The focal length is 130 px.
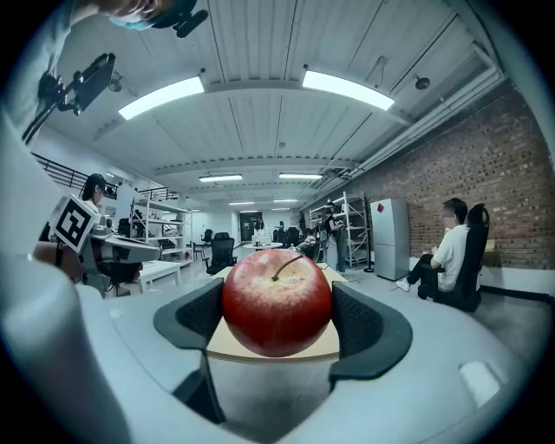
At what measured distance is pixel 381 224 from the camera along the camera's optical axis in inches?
82.95

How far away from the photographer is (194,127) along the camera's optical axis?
1738 mm

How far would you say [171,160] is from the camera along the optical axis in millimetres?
2484

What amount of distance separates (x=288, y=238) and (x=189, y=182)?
3978mm

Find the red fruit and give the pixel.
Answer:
[278, 302]

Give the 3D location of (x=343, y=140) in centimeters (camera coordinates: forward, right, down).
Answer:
(234.4, 135.2, -162.8)

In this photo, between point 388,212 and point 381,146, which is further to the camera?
point 381,146

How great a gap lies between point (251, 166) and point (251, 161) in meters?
0.11

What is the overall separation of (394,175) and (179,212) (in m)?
5.84

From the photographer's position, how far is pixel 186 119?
150.4 centimetres

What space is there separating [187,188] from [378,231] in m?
5.94

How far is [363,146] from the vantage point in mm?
2447

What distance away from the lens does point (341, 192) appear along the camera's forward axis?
14.136 feet

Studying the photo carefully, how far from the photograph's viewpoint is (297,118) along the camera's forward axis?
1810 millimetres

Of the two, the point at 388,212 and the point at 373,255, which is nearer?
the point at 388,212

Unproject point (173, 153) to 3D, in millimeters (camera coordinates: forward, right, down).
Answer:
(2275, -2332, -1440)

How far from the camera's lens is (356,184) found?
3.49 metres

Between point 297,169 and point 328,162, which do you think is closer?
point 328,162
